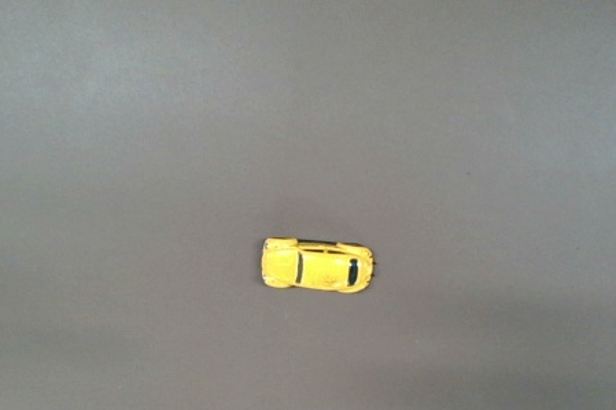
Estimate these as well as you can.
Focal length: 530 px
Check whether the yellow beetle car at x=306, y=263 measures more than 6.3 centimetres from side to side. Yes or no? No
